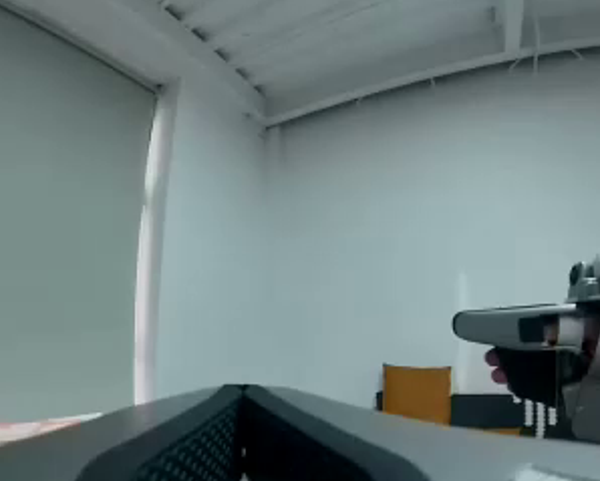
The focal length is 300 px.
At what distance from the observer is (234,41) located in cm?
181.2

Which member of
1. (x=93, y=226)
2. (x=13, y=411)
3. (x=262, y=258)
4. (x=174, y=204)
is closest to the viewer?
(x=13, y=411)

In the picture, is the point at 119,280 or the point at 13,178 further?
the point at 119,280

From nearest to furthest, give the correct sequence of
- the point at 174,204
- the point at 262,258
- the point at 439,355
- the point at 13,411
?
the point at 13,411, the point at 174,204, the point at 439,355, the point at 262,258

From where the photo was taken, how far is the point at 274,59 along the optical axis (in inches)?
78.95

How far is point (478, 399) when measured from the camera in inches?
59.79

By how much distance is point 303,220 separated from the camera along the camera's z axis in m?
2.30

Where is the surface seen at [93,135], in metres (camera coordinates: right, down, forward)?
(-1.054, -0.556, 1.297)

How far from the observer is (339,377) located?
1.98 metres

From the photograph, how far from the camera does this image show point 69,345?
1089 mm

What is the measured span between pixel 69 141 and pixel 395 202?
1.98 meters

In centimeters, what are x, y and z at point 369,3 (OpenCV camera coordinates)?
(47.6, -142.9, 158.5)

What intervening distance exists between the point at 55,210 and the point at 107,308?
21.55 inches

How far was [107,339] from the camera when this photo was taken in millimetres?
1265

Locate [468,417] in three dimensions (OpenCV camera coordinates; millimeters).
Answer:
(965, 970, 1507)

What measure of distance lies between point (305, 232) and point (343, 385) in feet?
3.65

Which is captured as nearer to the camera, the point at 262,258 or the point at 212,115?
the point at 212,115

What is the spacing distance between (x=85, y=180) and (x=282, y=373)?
182.1 centimetres

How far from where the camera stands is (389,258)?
2.01 metres

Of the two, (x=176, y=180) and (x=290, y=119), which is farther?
(x=290, y=119)

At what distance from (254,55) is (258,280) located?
5.387ft

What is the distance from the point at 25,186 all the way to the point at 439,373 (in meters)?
2.35

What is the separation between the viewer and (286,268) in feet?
7.48
